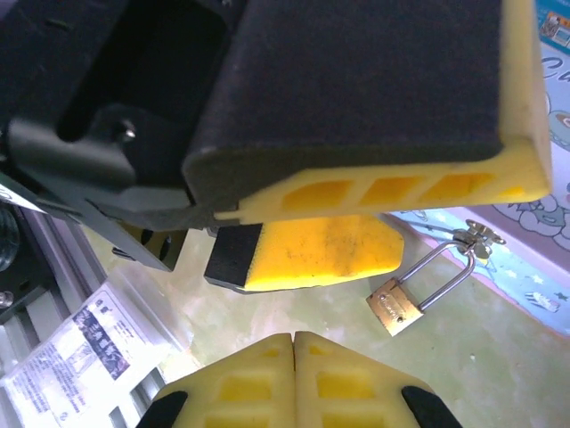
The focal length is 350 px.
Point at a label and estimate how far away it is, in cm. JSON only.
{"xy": [98, 356], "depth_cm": 23.2}
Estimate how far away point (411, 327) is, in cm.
23.4
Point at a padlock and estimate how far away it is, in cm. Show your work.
Pixel: (396, 309)
Edges: (378, 318), (493, 231)
Size in the image = √((493 - 378)² + (318 - 231)²) = 144 px
Real size ≈ 8.9 cm
Distance from the camera = focal length · real size / size in the image = 350 · 8.9 / 144 = 21.6 cm
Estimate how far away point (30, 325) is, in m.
0.275
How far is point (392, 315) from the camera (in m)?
0.225
